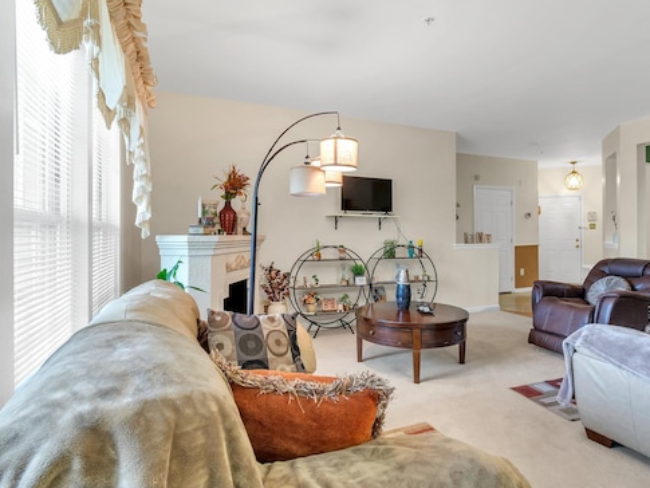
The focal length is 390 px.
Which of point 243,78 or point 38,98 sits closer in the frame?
point 38,98

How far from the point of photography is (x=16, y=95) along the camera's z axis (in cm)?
126

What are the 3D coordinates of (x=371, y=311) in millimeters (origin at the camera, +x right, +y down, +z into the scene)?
(438, 613, 3527)

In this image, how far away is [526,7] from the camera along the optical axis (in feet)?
8.08

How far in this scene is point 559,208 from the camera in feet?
26.2

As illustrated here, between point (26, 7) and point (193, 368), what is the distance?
57.3 inches

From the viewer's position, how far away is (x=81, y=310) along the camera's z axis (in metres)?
2.11

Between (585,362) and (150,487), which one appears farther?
(585,362)

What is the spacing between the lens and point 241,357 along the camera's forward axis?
163 centimetres

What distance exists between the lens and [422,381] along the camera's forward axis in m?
3.10

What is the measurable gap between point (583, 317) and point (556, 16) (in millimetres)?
2480

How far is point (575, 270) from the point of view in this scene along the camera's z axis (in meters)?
7.89

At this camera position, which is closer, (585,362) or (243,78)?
(585,362)

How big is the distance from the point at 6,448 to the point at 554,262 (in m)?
9.22

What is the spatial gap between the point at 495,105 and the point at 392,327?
300 centimetres

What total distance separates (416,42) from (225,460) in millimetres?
3167

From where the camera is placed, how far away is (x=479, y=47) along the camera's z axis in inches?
120

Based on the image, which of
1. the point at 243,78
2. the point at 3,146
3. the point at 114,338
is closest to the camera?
the point at 114,338

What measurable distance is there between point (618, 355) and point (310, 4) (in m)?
2.79

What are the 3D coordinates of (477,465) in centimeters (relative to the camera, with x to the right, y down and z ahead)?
(37, 54, 93)

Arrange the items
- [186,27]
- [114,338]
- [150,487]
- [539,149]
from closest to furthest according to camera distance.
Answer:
[150,487] < [114,338] < [186,27] < [539,149]

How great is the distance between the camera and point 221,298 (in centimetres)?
331

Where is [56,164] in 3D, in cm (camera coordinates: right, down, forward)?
(-118, -36, 185)
